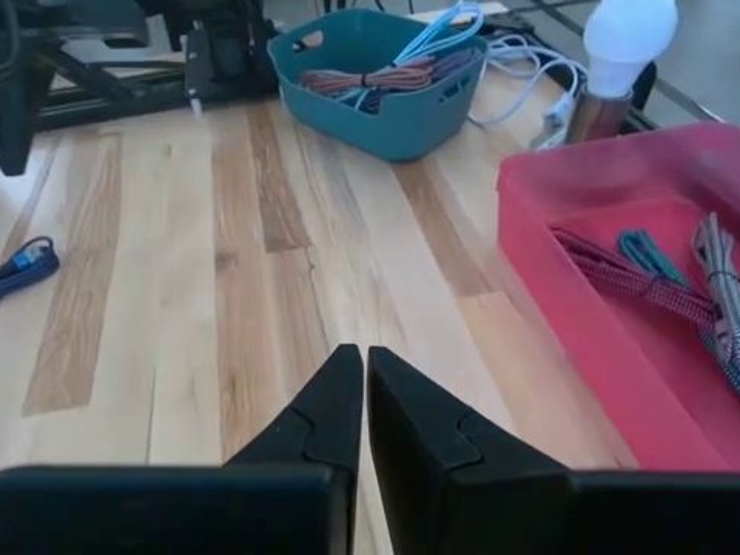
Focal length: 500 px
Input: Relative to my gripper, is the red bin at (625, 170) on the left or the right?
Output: right
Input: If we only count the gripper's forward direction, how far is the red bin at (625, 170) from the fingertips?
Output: ~30.6 cm
